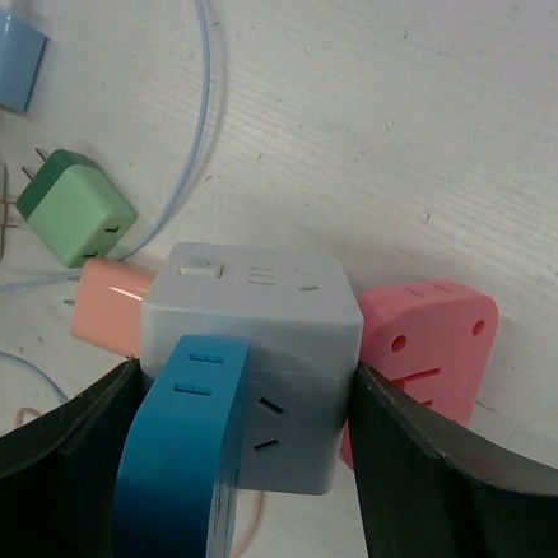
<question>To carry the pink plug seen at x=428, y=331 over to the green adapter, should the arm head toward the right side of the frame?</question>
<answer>no</answer>
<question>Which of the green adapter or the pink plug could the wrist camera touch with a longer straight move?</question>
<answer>the green adapter</answer>
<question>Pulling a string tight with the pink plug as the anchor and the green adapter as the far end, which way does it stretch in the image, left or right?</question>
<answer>left</answer>
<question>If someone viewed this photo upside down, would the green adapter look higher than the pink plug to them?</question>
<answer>no</answer>
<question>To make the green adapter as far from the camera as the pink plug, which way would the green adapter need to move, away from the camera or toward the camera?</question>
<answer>toward the camera</answer>
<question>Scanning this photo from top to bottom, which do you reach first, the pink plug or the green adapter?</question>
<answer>the green adapter</answer>
